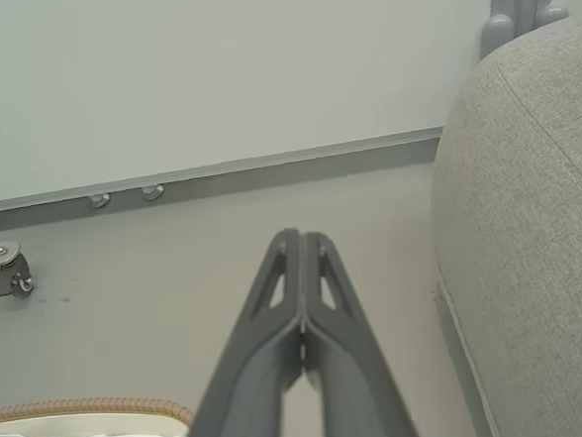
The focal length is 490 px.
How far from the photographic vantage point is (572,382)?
246 millimetres

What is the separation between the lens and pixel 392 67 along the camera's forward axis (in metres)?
0.670

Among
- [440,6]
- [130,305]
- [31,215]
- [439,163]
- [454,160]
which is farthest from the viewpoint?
[31,215]

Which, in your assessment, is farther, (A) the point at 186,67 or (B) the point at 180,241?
(B) the point at 180,241

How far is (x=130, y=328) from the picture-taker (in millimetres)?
663

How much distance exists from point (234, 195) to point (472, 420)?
0.493 meters

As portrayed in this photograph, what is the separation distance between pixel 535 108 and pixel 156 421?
1.264ft

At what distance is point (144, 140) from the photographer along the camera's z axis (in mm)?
733

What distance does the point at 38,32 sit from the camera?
0.612m

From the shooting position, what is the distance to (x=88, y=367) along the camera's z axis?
63.0 cm

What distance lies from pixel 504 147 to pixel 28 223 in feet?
2.731

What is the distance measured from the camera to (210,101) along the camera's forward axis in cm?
69.3

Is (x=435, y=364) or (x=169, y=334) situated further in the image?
(x=169, y=334)

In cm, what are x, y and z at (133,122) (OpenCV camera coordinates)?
(-23.3, -14.2, 71.0)

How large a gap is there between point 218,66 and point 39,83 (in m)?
0.252

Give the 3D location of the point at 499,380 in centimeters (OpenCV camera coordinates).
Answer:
(14.6, 11.3, 34.3)

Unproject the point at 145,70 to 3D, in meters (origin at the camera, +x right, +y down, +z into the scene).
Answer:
(-0.199, -0.203, 0.656)

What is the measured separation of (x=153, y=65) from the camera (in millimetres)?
652

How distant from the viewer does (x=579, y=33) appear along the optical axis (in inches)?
13.49

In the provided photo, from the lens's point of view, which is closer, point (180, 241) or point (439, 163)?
point (439, 163)

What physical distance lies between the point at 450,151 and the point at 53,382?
560mm

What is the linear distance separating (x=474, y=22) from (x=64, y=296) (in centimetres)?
69.9

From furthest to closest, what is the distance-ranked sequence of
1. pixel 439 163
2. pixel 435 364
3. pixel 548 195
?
pixel 435 364 → pixel 439 163 → pixel 548 195
